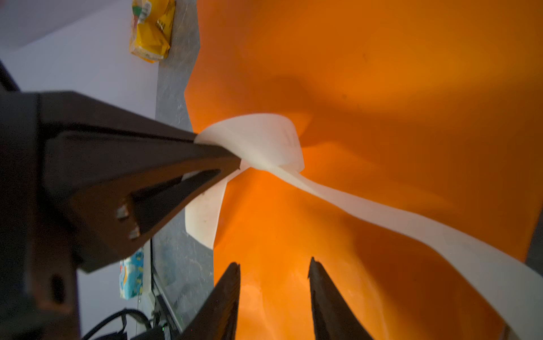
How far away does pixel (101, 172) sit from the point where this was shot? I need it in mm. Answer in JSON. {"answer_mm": 63}
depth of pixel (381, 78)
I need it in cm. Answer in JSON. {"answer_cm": 8.7}
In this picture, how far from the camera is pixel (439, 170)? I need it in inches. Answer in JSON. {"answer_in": 3.1}
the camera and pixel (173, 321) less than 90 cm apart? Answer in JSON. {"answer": true}
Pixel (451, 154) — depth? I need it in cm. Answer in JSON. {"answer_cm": 7.7}
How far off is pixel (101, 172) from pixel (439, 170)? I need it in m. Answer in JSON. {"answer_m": 0.128}
